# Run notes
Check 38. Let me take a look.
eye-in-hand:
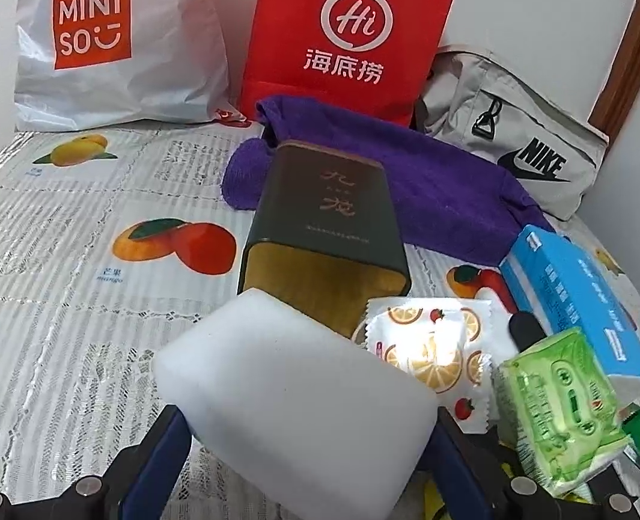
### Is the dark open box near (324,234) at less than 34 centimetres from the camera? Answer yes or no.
yes

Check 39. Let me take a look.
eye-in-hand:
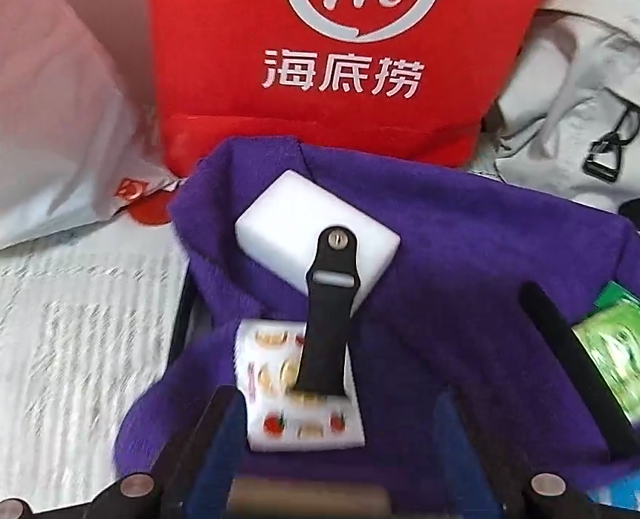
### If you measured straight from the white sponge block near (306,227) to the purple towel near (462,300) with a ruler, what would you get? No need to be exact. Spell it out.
eleven centimetres

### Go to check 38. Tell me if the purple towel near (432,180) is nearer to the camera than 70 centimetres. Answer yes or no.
yes

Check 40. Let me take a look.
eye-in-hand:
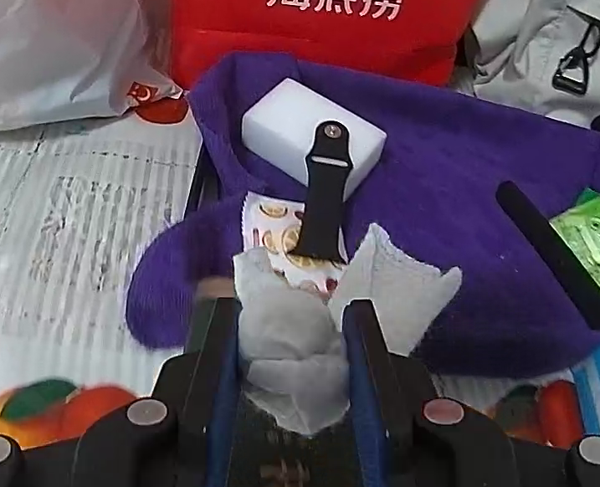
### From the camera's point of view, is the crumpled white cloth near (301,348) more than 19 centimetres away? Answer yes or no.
no

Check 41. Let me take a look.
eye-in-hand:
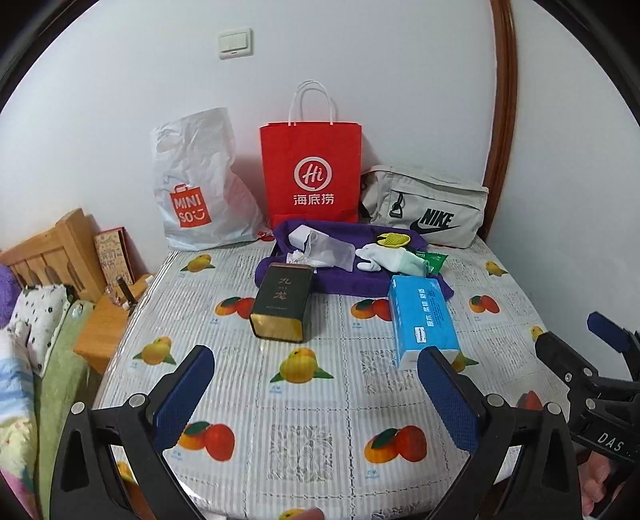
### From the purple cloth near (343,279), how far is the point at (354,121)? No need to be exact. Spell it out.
forty-four centimetres

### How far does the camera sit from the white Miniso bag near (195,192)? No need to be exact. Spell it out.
forty-four centimetres

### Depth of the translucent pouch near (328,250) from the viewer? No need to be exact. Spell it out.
fifty-two centimetres

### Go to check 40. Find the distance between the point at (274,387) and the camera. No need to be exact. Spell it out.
eleven centimetres

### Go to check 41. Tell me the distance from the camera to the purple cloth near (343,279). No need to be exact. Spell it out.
forty-four centimetres

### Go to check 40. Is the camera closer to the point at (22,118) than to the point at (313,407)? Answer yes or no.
no

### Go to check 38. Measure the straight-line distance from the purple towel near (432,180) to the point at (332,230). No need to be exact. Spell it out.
twenty-nine centimetres

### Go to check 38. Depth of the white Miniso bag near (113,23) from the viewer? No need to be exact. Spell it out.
twenty-five centimetres

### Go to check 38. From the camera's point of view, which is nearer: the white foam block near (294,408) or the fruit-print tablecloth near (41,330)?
the white foam block

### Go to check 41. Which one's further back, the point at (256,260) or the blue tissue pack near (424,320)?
the point at (256,260)

